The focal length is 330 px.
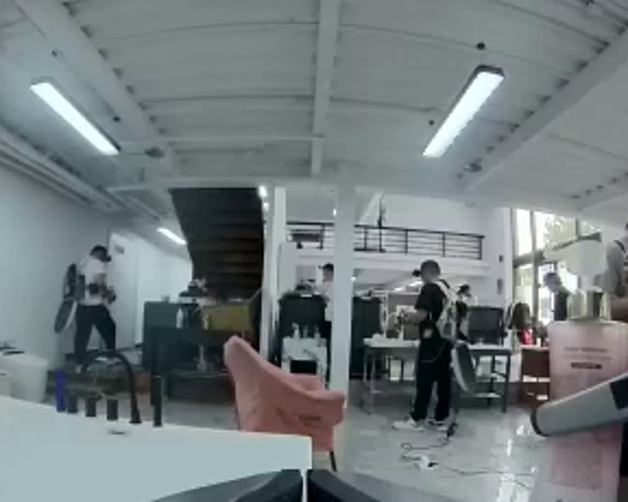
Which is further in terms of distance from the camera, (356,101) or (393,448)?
(356,101)

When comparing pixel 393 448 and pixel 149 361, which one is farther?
pixel 149 361

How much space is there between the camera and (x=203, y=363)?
3375 millimetres

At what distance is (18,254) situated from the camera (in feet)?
10.01

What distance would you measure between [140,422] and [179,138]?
2.75 meters

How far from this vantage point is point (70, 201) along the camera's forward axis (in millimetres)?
4028

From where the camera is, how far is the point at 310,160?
13.030 feet

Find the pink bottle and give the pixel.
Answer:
(587, 465)

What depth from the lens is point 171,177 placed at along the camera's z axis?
4008mm

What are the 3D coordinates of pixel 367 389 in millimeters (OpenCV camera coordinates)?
(647, 1626, 3645)

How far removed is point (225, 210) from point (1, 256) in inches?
113.75

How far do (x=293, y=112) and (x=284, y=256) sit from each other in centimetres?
234.3

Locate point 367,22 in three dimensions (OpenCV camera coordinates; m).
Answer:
(0.357, -1.527, 2.032)

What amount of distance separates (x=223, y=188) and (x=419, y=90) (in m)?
2.83

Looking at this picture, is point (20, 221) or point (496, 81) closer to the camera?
point (496, 81)

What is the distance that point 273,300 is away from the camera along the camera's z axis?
4226mm

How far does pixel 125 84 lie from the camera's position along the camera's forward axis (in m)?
2.54

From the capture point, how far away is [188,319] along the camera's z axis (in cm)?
363.2
